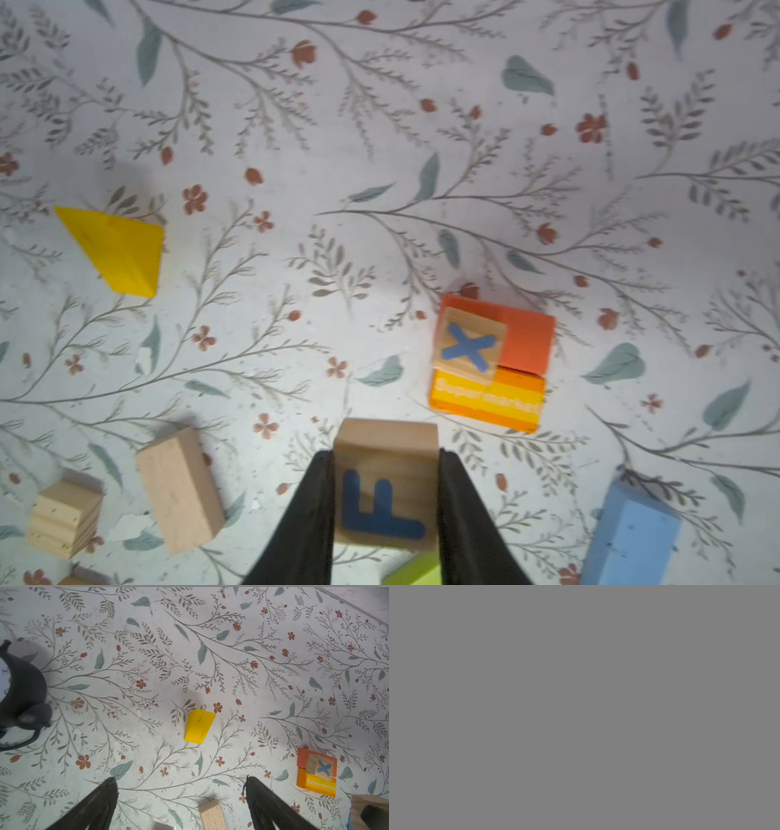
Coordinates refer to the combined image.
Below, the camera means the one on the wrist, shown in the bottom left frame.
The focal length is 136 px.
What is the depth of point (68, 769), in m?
0.181
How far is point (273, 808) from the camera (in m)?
0.068
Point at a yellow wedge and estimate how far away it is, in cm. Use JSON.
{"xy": [200, 725], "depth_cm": 19.2}
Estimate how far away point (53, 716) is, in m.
0.187
